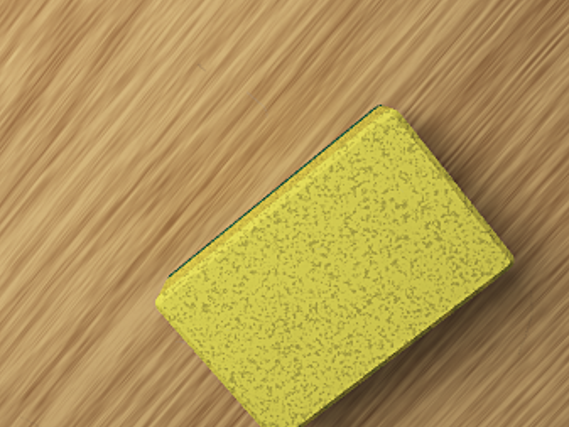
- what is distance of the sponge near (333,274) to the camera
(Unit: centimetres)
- Approx. 27.8 centimetres.
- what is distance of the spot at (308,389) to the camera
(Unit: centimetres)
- Approx. 28.5 centimetres.
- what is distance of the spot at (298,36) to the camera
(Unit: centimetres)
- Approx. 29.9 centimetres.
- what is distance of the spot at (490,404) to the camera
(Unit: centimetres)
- Approx. 32.1 centimetres.
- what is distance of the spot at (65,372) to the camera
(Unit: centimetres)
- Approx. 31.8 centimetres.
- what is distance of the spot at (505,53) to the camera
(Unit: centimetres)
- Approx. 30.0 centimetres.
